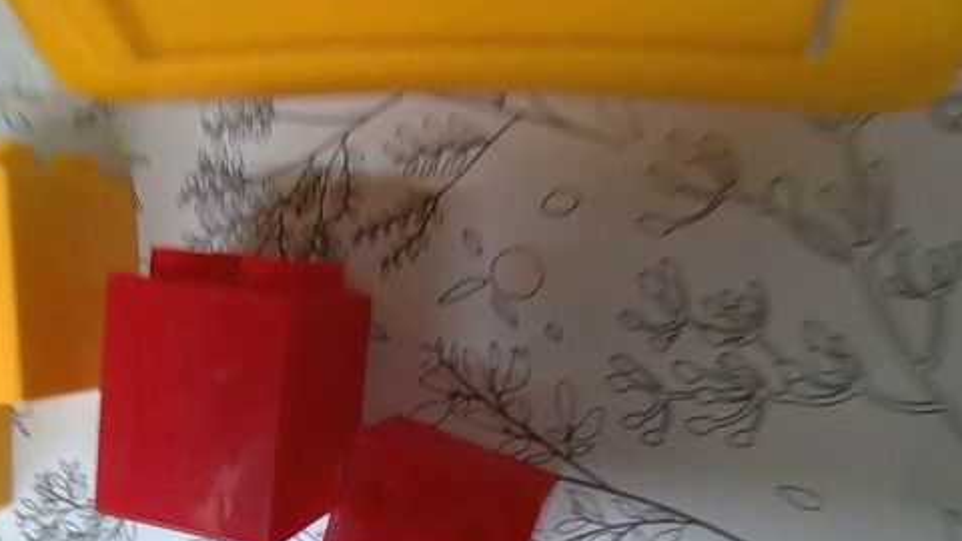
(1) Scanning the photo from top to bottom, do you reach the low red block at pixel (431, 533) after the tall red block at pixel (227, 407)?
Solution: yes
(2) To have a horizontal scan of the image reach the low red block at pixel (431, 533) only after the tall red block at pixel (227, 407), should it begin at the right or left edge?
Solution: left
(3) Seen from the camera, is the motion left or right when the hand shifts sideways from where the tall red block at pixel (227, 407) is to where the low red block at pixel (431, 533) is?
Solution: right
